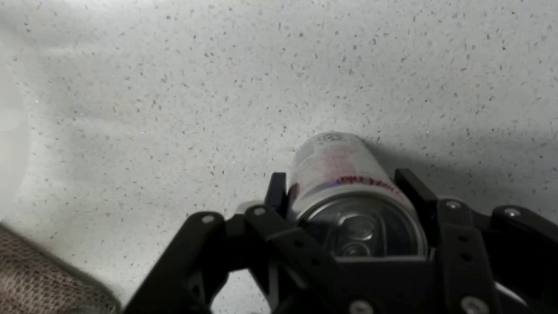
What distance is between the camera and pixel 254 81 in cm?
21.3

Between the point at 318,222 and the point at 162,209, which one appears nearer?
the point at 318,222

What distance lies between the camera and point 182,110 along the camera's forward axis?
22.3cm

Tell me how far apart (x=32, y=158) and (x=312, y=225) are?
238mm

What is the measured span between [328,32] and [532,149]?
15.3cm

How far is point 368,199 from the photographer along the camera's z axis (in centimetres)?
11.8

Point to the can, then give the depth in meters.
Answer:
[334, 159], 0.149 meters

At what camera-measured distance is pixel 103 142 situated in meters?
0.235

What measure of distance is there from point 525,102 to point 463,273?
0.173 m

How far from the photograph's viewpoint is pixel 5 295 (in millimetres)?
240

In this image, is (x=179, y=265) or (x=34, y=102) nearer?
(x=179, y=265)

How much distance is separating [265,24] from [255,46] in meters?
0.015

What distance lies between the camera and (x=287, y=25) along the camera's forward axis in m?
0.203

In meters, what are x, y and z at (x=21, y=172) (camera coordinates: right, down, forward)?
(-0.198, 0.011, 0.244)

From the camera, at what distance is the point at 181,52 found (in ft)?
0.699

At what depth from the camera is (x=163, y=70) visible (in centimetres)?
21.7

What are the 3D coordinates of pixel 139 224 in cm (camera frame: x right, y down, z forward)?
(-11.1, 5.2, 25.0)

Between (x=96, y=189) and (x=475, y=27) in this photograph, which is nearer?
(x=475, y=27)
